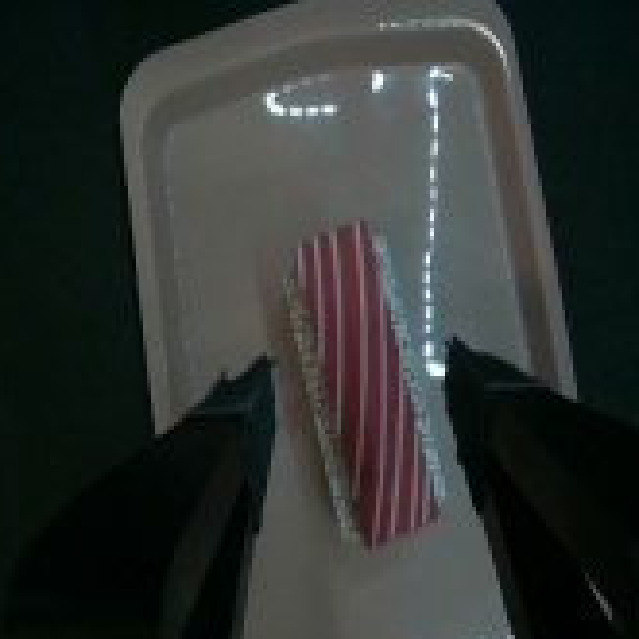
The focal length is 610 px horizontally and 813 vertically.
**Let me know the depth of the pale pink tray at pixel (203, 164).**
around 23.1 cm

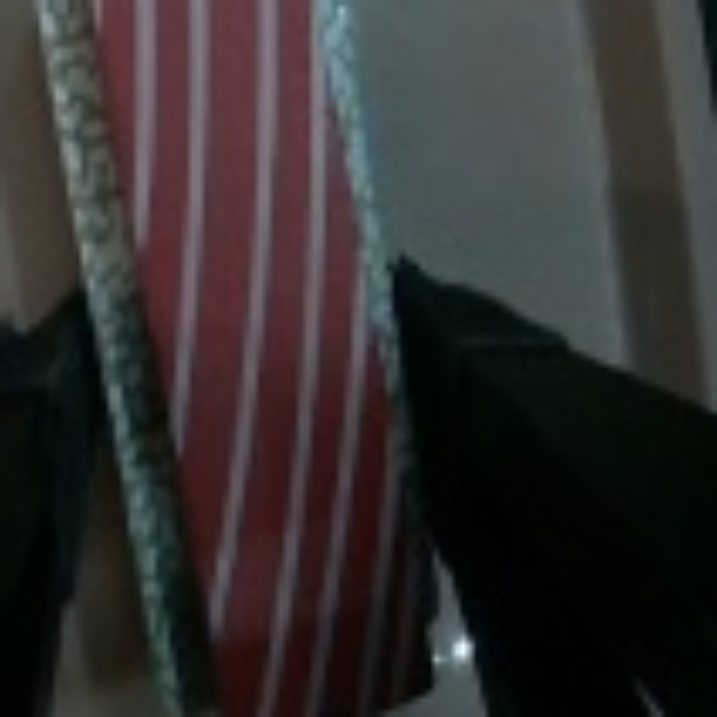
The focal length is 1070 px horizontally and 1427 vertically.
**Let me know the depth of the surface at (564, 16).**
around 16.3 cm

